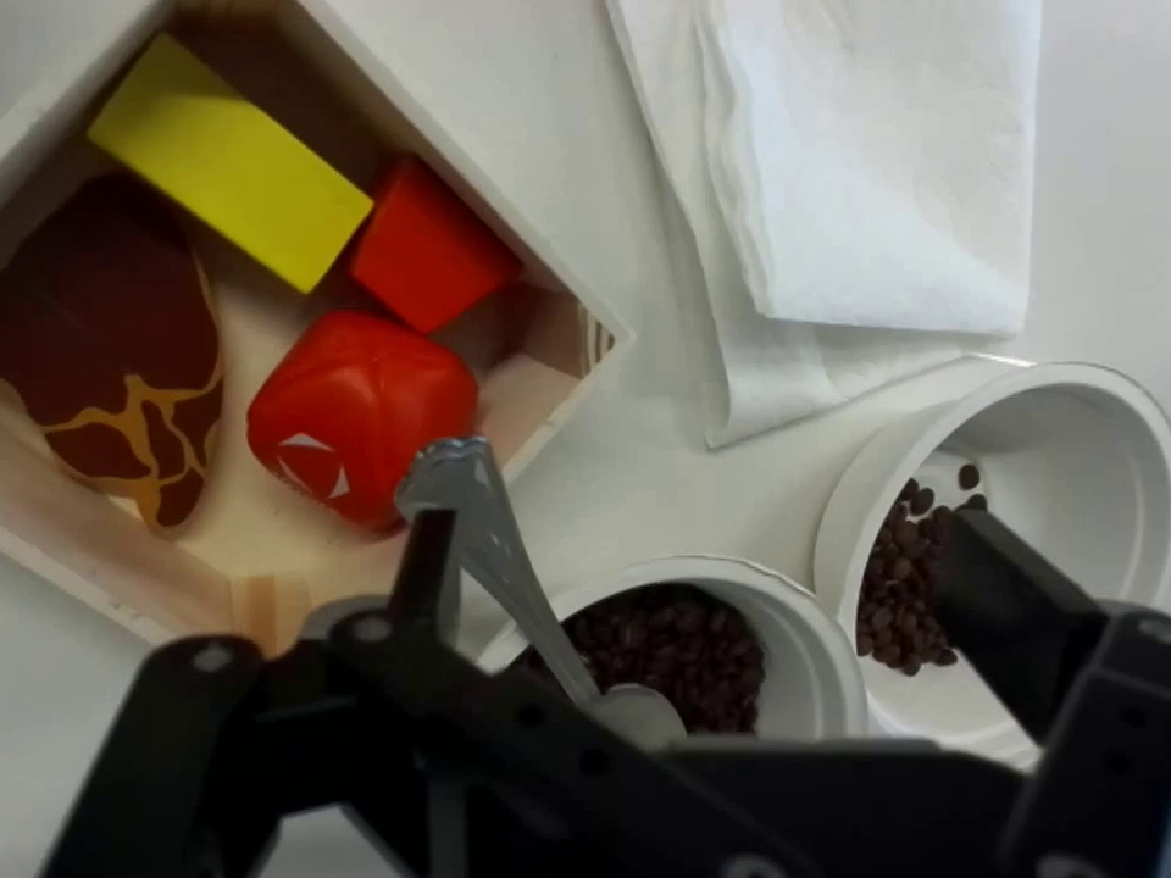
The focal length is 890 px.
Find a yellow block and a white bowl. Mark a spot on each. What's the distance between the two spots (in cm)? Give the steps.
Yellow block: pixel (176, 126), depth ≈ 20.6 cm
White bowl: pixel (1060, 428), depth ≈ 33.1 cm
Offset in the image plane ≈ 28.6 cm
Depth offset = 33.1 − 20.6 = 12.5 cm
Distance = √(offset in the image plane² + depth offset²) = √(28.6² + 12.5²) = 31.2 cm
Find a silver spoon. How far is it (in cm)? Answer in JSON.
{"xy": [453, 479], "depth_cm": 18.8}
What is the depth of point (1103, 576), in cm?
34.7
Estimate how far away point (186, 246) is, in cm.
23.1
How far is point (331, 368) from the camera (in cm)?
21.4
